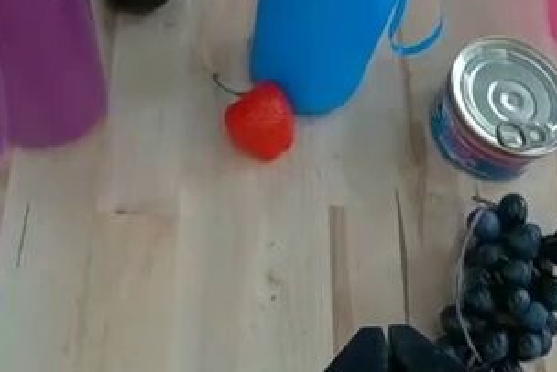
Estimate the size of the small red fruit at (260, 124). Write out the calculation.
Real span ≈ 4.1 cm
Edges: (244, 91), (277, 157)
Apparent span = √((277 - 244)² + (157 - 91)²) = 74 px
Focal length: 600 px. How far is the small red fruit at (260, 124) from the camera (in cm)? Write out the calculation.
Depth = focal length · real span / apparent span = 600 · 4.1 / 74 = 33.2 cm
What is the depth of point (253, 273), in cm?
33.7
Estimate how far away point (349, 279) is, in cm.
34.9
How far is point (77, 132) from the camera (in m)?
0.33
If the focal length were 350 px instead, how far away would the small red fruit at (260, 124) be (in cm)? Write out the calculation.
Depth = focal length · real span / apparent span = 350 · 4.1 / 74 = 19.4 cm
